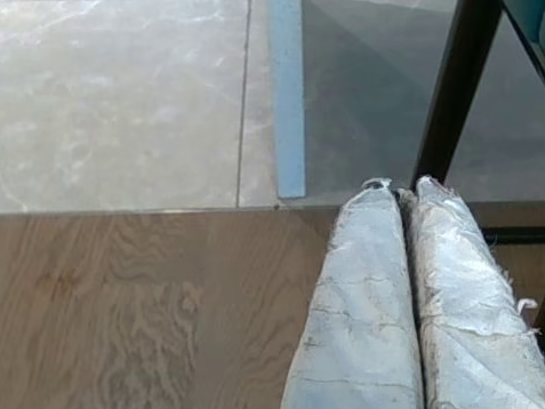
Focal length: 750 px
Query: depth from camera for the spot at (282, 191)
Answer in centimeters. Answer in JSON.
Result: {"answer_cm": 108.6}
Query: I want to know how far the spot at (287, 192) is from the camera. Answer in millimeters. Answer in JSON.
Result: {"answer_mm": 1083}
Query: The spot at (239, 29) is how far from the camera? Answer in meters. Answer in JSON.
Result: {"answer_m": 1.425}
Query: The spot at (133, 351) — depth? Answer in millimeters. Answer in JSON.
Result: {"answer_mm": 917}
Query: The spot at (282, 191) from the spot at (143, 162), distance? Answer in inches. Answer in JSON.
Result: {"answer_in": 9.0}
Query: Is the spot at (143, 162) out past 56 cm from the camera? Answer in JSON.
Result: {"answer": true}
